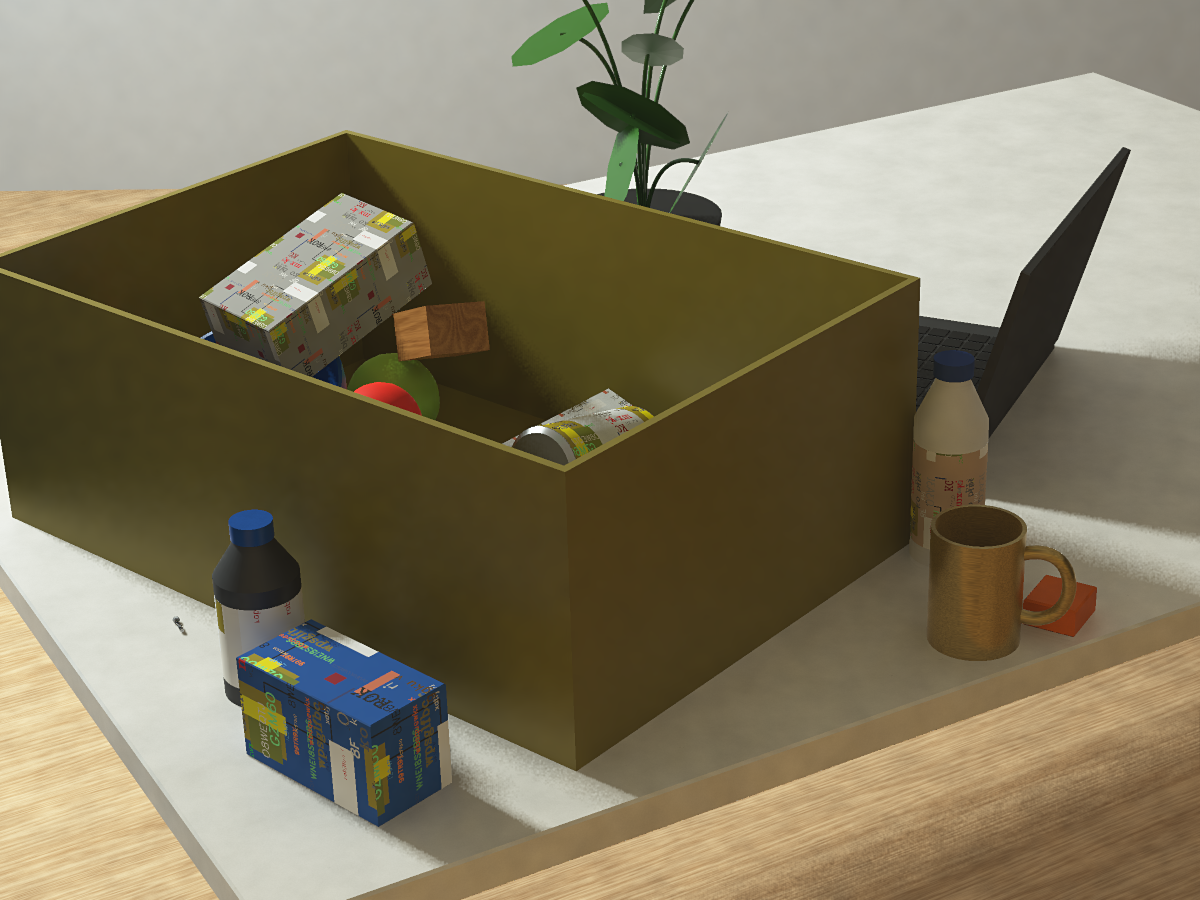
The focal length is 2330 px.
[request] How far away from the viewer does the box at (345, 721) sit?
[reply] 1.47 m.
[request] Tell me by how much point (574, 278) is farther from the camera than the bottle at (253, 592).
[reply] 0.36 m.
[request] Quick one: the block at (441, 331) or point (437, 430), which is farther out from the camera?
[reply] The block at (441, 331).
[request] Assess if point (12, 610) is at a larger distance from the camera than point (1008, 643).
[reply] Yes.
[request] How far into the scene is point (605, 500), counting from the camera?
[reply] 1.48 m.
[request] Do you think point (299, 476) or point (1109, 232) is closer to the camera?
[reply] Point (299, 476).
